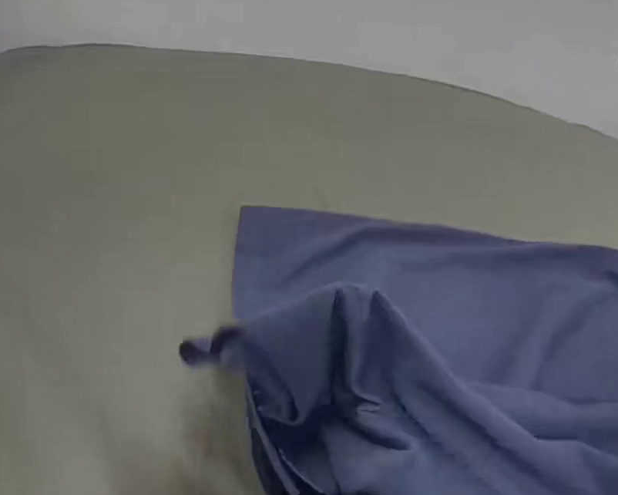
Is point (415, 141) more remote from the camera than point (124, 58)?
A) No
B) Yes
A
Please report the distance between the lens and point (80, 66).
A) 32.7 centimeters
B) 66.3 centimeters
B
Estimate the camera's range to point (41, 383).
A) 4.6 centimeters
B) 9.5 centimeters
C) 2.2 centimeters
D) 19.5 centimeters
D
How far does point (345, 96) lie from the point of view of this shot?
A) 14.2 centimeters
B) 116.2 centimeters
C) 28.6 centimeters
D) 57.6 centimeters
D
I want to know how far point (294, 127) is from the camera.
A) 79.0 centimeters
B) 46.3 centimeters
B
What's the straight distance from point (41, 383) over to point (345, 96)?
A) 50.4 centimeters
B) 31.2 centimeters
A
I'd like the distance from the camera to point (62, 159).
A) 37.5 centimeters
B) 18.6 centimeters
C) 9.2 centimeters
A
